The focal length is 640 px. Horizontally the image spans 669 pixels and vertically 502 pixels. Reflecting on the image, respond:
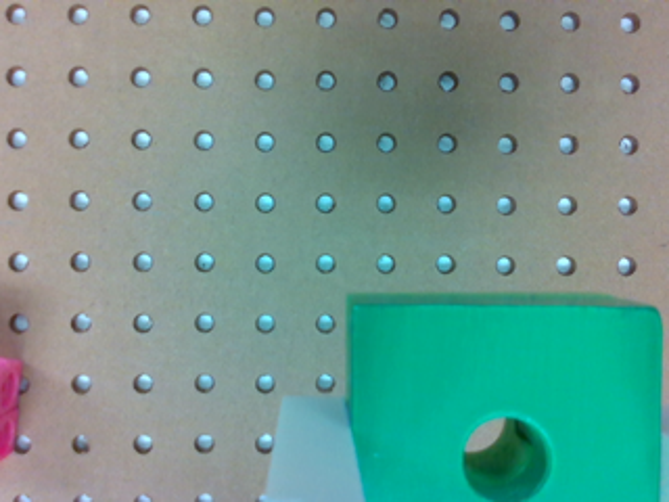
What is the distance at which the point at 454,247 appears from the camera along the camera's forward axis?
25.9 cm

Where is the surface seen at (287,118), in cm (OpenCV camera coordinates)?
(-1.9, -5.3, 25.6)

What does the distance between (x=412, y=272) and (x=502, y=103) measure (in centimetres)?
7.7

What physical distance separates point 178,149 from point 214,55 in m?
0.04

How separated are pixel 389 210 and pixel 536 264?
0.06 metres

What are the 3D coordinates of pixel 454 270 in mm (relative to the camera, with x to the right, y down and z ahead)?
(48, 9, 260)

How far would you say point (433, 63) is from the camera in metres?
0.26

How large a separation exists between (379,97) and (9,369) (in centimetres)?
17.9

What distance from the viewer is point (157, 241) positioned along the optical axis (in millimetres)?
256

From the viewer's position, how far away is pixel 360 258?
0.26 meters

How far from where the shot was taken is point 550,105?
0.26m

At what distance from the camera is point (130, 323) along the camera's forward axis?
257 mm

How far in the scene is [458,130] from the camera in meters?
0.26

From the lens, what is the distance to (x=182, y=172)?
0.840 feet

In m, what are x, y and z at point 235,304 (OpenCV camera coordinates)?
(-0.041, 0.022, 0.258)

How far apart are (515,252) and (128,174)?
6.22 inches

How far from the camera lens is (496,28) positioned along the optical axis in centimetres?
25.8

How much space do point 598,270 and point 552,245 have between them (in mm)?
21
